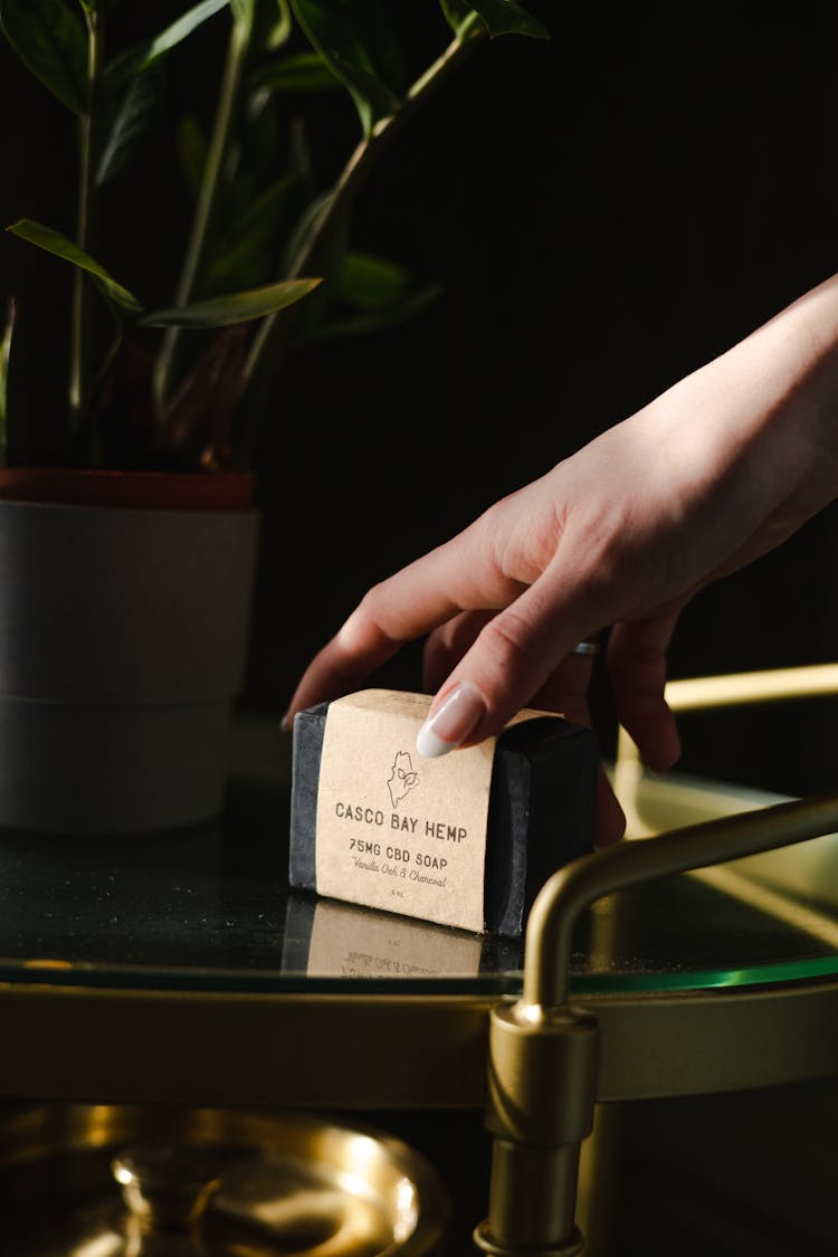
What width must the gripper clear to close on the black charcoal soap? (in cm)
6.7 centimeters
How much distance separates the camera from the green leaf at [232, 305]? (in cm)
69.9 centimeters
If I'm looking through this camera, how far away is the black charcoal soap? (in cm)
62.9 centimeters
